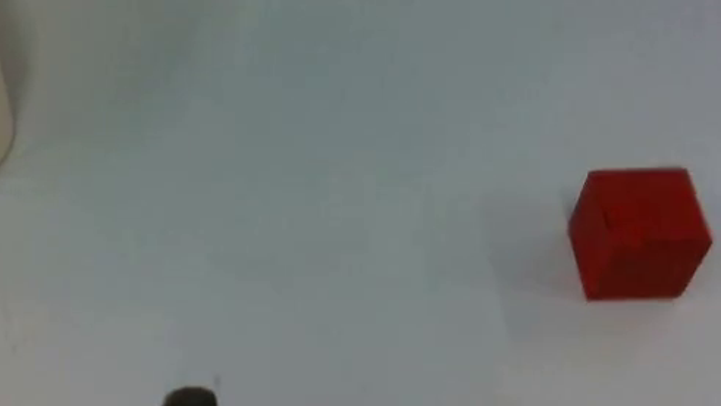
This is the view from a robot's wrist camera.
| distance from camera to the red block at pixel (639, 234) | 44.3 cm |
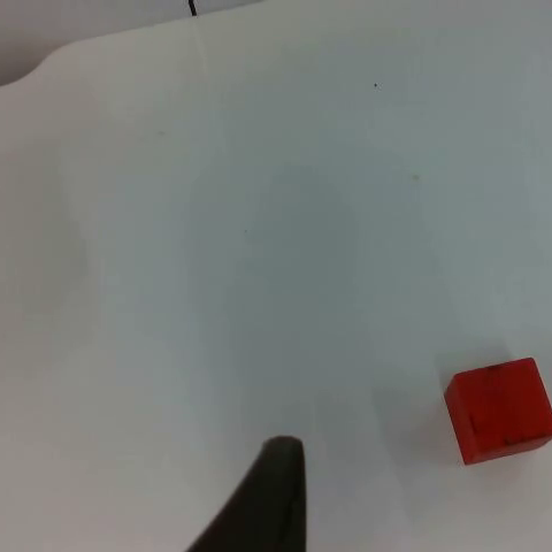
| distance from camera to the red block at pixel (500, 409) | 41.4 cm |
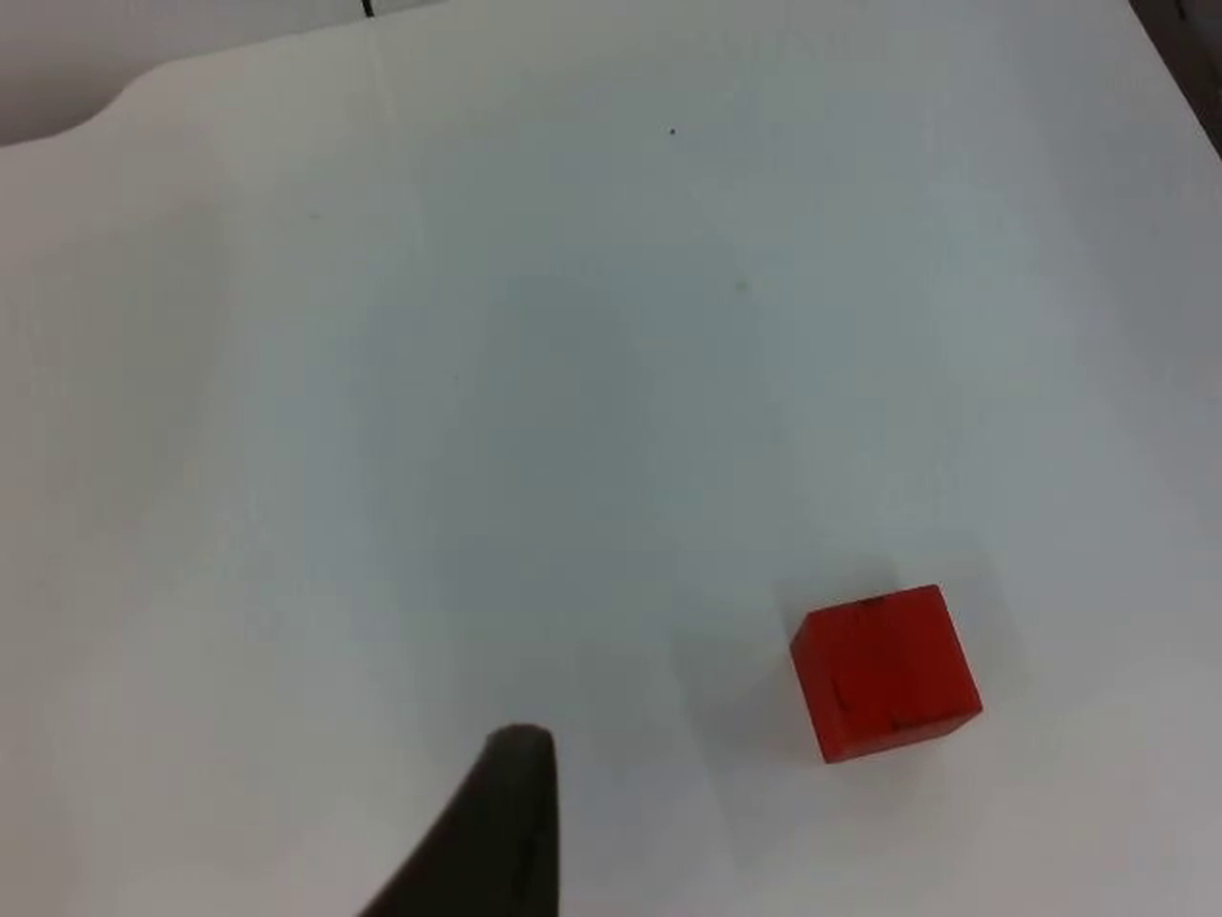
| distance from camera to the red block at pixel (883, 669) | 41.4 cm |
